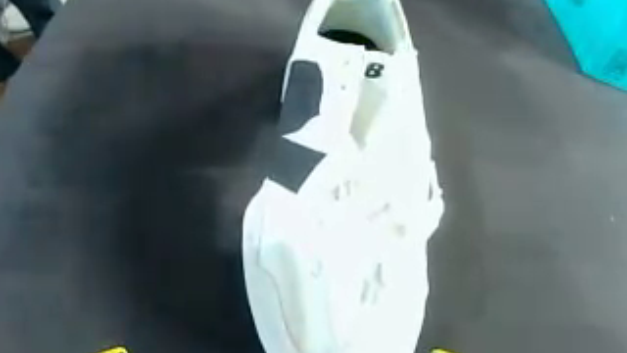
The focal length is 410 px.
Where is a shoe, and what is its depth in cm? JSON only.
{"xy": [343, 214], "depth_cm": 20.2}
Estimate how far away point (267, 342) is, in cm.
21.2
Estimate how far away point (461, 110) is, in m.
0.34
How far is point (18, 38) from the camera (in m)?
1.44
